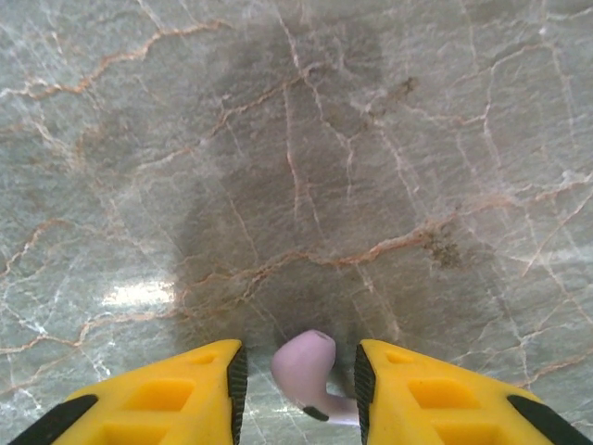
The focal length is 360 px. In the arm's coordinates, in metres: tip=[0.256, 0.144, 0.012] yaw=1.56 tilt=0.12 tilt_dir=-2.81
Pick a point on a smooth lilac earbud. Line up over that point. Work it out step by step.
Smooth lilac earbud: pixel (306, 366)
Where the gripper would land: (301, 355)
Gap right in the picture ~ 0.002 m
Gap up in the picture ~ 0.004 m
Picture right, in the arm's axes = (cos(yaw), sin(yaw)) = (cos(1.56), sin(1.56)) = (0.011, 1.000)
Picture up, in the arm's axes = (-sin(yaw), cos(yaw)) = (-1.000, 0.011)
Move = gap right * picture right + gap up * picture up = 0.002 * (0.011, 1.000) + 0.004 * (-1.000, 0.011) = (-0.004, 0.002) m
Goal = tip + move = (0.256, 0.144) + (-0.004, 0.002) = (0.252, 0.146) m
Length of the move = sqrt((-0.004)**2 + 0.002**2) = 0.004 m
Lined up before the move (within 0.02 m)? 0.004 < 0.02, so yes
